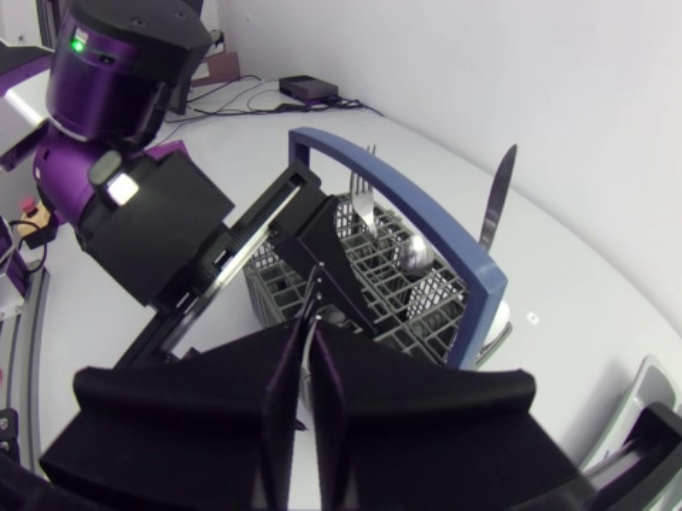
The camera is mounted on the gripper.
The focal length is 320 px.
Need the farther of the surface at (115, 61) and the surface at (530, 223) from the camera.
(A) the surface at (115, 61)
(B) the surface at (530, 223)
B
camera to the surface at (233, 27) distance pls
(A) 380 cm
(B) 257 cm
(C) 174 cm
C
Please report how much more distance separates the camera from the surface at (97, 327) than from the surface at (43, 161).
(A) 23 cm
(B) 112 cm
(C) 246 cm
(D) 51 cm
A
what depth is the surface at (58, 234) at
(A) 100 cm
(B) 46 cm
B
